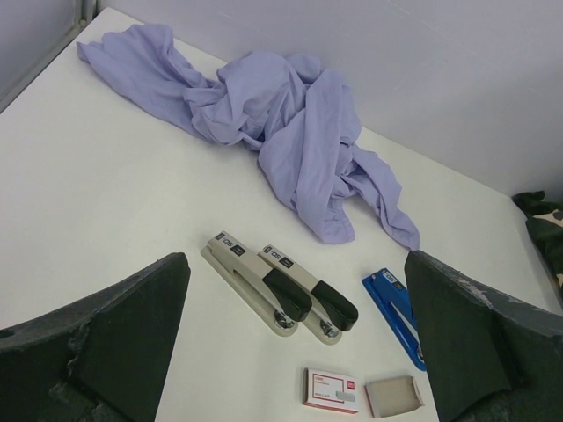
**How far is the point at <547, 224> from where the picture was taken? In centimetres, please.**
80 cm.

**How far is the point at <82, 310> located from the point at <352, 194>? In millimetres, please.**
605 mm.

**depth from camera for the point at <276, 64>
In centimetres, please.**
57 cm.

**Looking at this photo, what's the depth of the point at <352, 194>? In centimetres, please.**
67 cm.

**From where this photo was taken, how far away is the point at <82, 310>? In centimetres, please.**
9 cm.

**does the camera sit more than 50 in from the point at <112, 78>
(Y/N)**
N.

